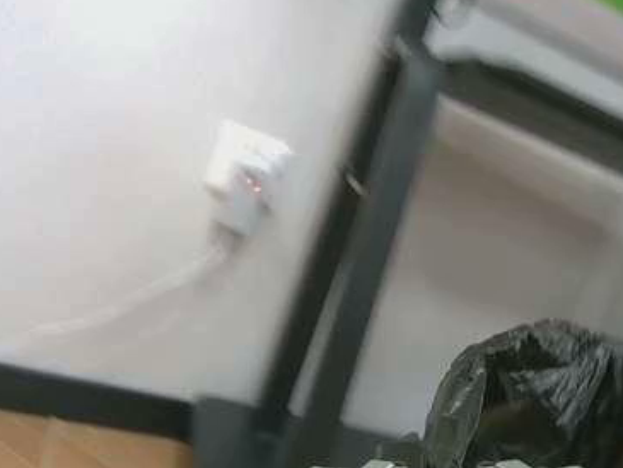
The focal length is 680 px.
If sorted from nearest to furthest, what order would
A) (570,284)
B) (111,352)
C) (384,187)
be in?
1. (384,187)
2. (111,352)
3. (570,284)

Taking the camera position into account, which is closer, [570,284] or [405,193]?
[405,193]

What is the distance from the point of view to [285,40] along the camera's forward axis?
0.86 metres

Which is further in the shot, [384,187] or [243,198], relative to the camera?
[243,198]

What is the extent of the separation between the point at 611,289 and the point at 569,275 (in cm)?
9.0

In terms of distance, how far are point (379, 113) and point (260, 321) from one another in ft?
1.12

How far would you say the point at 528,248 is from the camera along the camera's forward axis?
3.280 feet

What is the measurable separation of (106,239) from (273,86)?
0.28m

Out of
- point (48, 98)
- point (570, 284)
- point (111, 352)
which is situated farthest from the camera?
point (570, 284)

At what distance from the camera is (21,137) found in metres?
0.83

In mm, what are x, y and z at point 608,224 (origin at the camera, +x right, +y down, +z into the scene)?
(469, -17, 1020)

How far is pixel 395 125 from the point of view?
657 mm

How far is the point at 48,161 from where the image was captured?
841 millimetres

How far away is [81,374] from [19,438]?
10.6 centimetres

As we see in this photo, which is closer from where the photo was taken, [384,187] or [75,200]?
[384,187]

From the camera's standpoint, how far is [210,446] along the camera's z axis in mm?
777

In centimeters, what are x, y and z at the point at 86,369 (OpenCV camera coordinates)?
(-28.9, 17.8, 90.2)

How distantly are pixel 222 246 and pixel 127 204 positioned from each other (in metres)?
0.13

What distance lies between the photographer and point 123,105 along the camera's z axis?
0.84m

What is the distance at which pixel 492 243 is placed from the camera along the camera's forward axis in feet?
3.23

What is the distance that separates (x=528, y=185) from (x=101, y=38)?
0.59 meters

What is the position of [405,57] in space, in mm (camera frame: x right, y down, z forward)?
(96, -177, 689)

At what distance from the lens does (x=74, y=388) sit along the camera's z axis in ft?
2.94
